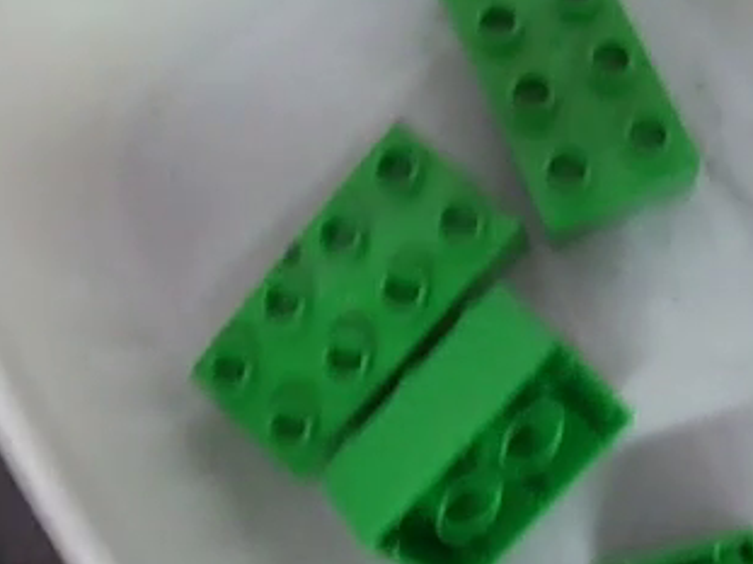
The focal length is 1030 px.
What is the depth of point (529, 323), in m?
0.170
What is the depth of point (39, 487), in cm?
14.6
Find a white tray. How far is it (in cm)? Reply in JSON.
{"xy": [170, 42], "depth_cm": 21.0}
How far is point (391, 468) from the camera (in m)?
0.171
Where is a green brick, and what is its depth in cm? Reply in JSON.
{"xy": [601, 144], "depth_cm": 18.5}
